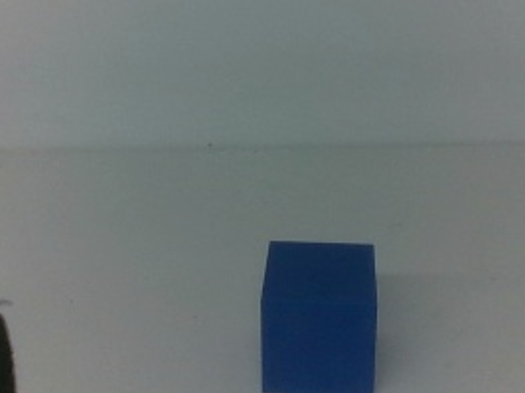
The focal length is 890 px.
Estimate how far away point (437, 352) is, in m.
0.434
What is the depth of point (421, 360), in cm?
42.8
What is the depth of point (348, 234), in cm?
53.5
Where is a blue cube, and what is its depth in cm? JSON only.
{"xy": [318, 320], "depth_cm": 38.4}
